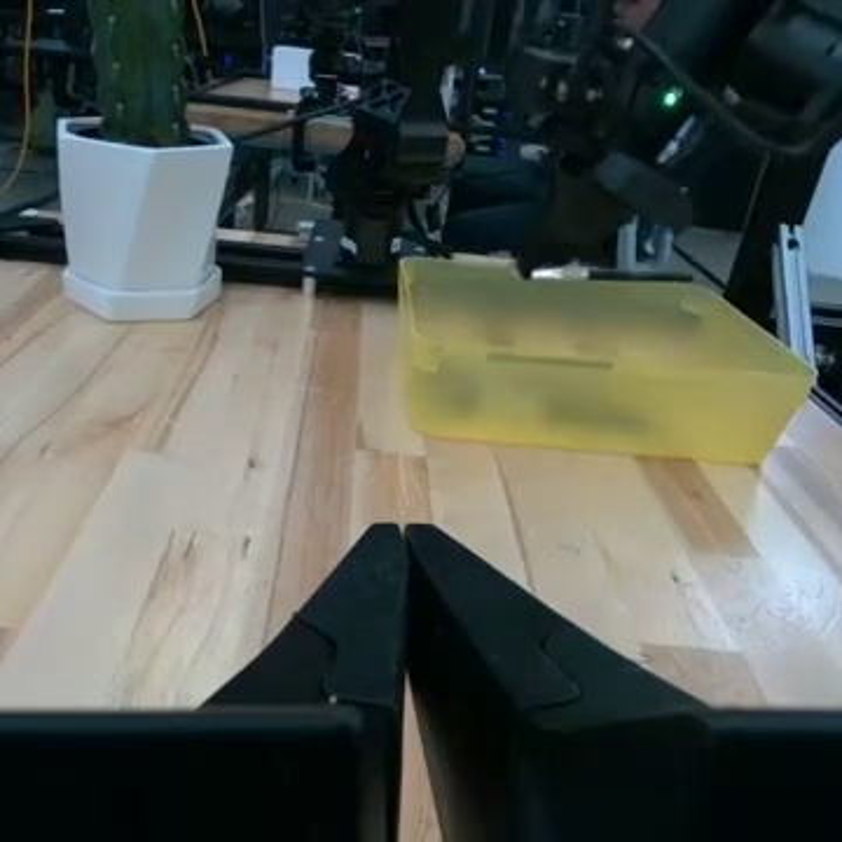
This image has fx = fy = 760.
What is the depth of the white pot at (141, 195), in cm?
59.1
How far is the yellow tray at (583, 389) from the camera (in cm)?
46.2
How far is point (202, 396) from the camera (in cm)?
50.8
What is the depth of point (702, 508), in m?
0.443
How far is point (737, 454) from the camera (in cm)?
49.2
